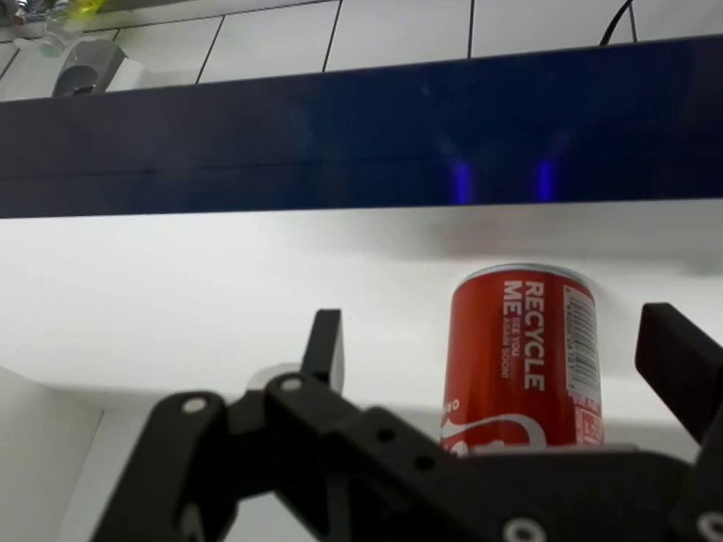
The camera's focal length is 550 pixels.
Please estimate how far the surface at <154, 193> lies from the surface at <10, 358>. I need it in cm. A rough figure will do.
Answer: 29 centimeters.
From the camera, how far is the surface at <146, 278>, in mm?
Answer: 263 millimeters.
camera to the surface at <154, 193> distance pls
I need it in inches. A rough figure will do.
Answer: 9 inches.
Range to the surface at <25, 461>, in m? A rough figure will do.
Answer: 0.47 meters.
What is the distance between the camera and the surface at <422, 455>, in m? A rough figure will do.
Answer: 0.09 meters.
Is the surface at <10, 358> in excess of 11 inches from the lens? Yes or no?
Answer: Yes.
